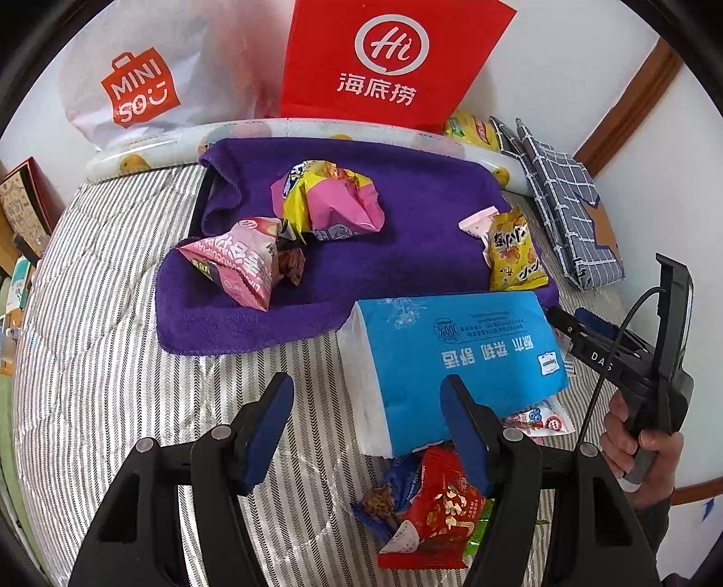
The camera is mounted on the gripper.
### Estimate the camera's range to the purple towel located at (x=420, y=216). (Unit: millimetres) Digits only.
280

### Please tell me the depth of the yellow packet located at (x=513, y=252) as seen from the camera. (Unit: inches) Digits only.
8.6

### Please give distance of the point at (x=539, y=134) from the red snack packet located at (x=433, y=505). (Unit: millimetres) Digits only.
679

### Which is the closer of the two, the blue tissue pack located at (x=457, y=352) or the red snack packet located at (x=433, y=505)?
red snack packet

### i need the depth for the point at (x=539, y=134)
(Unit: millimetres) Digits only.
439

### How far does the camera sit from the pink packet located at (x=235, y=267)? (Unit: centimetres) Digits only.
14.4

